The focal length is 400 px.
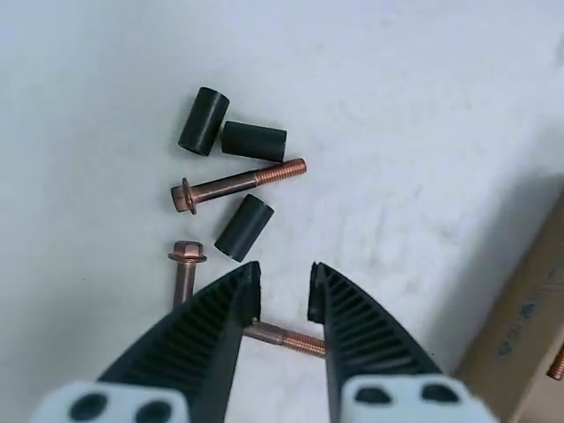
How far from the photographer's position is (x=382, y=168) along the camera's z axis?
22.7 cm

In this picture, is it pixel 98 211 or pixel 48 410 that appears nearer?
pixel 48 410

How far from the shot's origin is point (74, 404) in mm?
72

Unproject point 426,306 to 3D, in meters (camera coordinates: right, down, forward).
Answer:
(0.077, 0.053, 0.225)

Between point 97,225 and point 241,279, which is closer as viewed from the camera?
point 241,279

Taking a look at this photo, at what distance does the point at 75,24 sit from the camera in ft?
0.750

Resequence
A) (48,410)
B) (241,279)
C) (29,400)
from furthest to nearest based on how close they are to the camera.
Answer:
(29,400) → (241,279) → (48,410)

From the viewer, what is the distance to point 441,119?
22.9 cm

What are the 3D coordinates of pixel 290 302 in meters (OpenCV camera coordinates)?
(0.000, 0.051, 0.223)

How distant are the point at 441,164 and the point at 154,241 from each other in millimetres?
169

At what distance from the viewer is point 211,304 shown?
11.0 cm

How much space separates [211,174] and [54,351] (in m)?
0.131

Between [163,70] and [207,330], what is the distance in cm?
17.7

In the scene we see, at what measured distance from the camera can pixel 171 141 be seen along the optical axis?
0.226 m

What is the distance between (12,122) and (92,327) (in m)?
0.125

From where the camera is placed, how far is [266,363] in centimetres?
22.2

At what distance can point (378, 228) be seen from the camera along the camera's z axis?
226 millimetres
